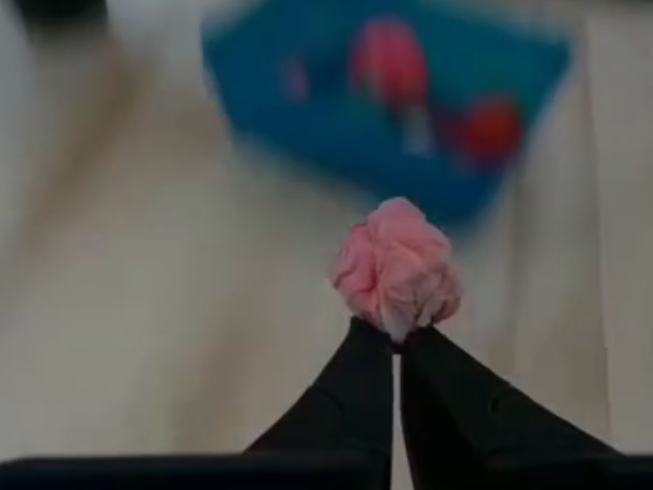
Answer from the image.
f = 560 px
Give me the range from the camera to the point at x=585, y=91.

15.3 inches.

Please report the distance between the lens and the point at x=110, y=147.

13.6 inches.

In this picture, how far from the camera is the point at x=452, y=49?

14.0 inches.

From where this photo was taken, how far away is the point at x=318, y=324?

10.7 inches.

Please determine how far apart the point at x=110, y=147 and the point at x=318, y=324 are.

7.0 inches.

